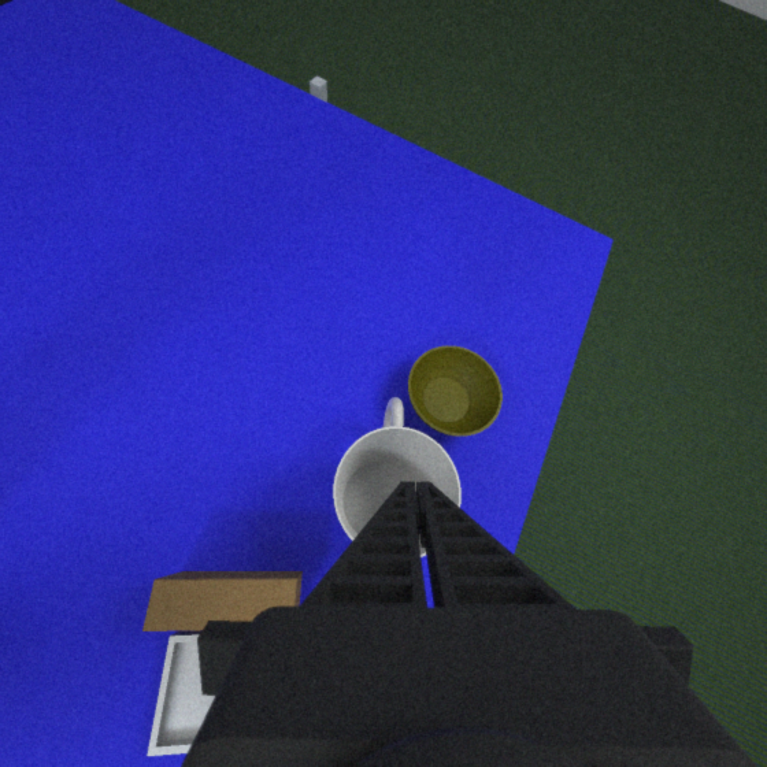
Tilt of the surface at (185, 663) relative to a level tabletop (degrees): 0
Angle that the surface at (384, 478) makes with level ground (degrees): 0
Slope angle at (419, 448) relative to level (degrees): 86
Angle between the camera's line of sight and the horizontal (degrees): 66
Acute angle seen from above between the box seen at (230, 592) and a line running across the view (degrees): 1
